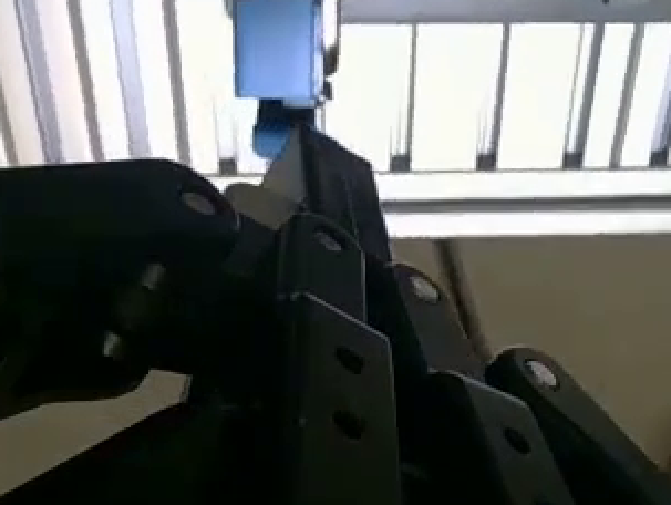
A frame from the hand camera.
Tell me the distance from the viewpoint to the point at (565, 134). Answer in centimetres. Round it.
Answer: 40 centimetres
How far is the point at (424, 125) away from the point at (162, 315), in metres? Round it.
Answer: 0.30 metres
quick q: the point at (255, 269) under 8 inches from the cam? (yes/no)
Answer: yes
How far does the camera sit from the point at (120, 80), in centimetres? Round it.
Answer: 37 centimetres
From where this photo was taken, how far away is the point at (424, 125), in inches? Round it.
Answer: 15 inches
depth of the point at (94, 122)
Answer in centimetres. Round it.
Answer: 38 centimetres
